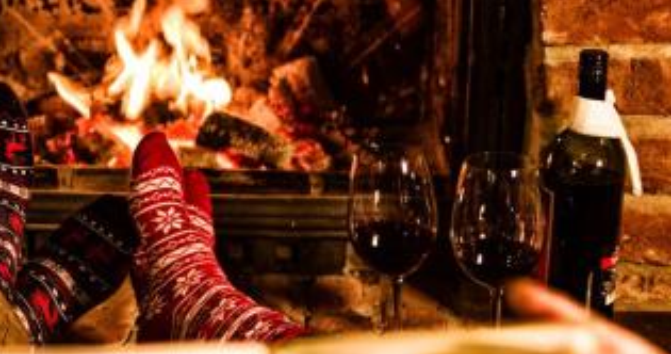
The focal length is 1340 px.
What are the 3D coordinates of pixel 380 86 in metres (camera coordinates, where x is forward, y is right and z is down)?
(1.87, 0.06, -0.13)

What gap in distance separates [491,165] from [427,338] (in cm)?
73

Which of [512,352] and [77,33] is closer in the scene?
[512,352]

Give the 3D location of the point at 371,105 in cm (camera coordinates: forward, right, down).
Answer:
(186, 5, -10)

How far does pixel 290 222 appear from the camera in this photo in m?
1.63

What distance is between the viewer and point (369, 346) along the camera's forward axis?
53cm

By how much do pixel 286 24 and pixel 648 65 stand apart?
550mm

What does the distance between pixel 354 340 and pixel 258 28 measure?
1.36 metres

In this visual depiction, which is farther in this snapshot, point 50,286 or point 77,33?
point 77,33

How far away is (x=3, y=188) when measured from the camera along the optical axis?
61.4 inches

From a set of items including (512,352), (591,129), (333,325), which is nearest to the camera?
(512,352)

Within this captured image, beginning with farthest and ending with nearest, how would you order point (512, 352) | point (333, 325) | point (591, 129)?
1. point (333, 325)
2. point (591, 129)
3. point (512, 352)

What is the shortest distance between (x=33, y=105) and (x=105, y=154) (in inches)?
6.4

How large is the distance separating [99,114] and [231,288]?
0.46 m

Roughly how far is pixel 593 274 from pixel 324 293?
396 millimetres

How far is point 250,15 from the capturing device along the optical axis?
1.87 meters

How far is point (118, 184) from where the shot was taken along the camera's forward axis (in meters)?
1.68

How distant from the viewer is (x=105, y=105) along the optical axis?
71.7 inches

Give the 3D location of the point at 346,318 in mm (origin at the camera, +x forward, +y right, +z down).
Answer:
(1608, 13, 170)

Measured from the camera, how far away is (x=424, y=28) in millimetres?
1833

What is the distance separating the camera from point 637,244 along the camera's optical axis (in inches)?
61.7

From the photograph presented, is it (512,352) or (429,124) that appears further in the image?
(429,124)

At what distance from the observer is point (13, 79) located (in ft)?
6.09
